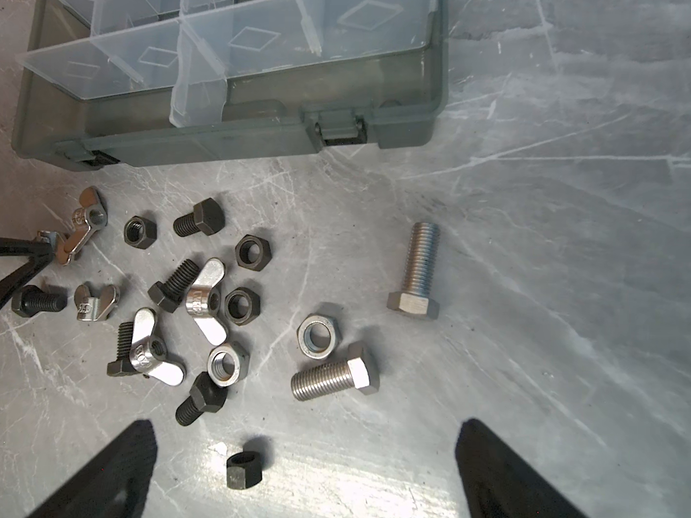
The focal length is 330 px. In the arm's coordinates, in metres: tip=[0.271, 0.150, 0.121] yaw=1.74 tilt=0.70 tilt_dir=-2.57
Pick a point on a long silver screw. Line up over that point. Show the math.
Long silver screw: at (412, 301)
Where the gripper would land: (352, 376)
Offset right in the picture ≈ 0.033 m
Offset up in the picture ≈ 0.037 m
Picture right, in the arm's axes = (cos(yaw), sin(yaw)) = (cos(1.74), sin(1.74)) = (-0.168, 0.986)
Picture up, in the arm's axes = (-sin(yaw), cos(yaw)) = (-0.986, -0.168)
Move = offset right × picture right + offset up × picture up = 0.033 × (-0.168, 0.986) + 0.037 × (-0.986, -0.168) = (-0.042, 0.026) m
Goal = tip + move = (0.271, 0.150) + (-0.042, 0.026) = (0.229, 0.176) m
Distance to move = √((-0.042)² + 0.026²) = 0.049 m
Lined up to begin with (within 0.02 m)? 0.049 ≥ 0.02, so no
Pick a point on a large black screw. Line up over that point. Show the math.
Large black screw: at (206, 217)
Where the gripper would land: (352, 376)
Offset right in the picture ≈ -0.095 m
Offset up in the picture ≈ 0.090 m
Picture right, in the arm's axes = (cos(yaw), sin(yaw)) = (cos(1.74), sin(1.74)) = (-0.168, 0.986)
Picture up, in the arm's axes = (-sin(yaw), cos(yaw)) = (-0.986, -0.168)
Move = offset right × picture right + offset up × picture up = -0.095 × (-0.168, 0.986) + 0.090 × (-0.986, -0.168) = (-0.073, -0.109) m
Goal = tip + move = (0.271, 0.150) + (-0.073, -0.109) = (0.198, 0.041) m
Distance to move = √((-0.073)² + (-0.109)²) = 0.131 m
Lined up to begin with (within 0.02 m)? 0.131 ≥ 0.02, so no
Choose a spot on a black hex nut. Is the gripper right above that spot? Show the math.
Black hex nut: at (141, 228)
Where the gripper would land: (352, 376)
Offset right in the picture ≈ -0.166 m
Offset up in the picture ≈ 0.093 m
Picture right, in the arm's axes = (cos(yaw), sin(yaw)) = (cos(1.74), sin(1.74)) = (-0.168, 0.986)
Picture up, in the arm's axes = (-sin(yaw), cos(yaw)) = (-0.986, -0.168)
Move = offset right × picture right + offset up × picture up = -0.166 × (-0.168, 0.986) + 0.093 × (-0.986, -0.168) = (-0.064, -0.179) m
Goal = tip + move = (0.271, 0.150) + (-0.064, -0.179) = (0.207, -0.029) m
Distance to move = √((-0.064)² + (-0.179)²) = 0.190 m
Lined up (within 0.02 m)? 0.190 ≥ 0.02, so no
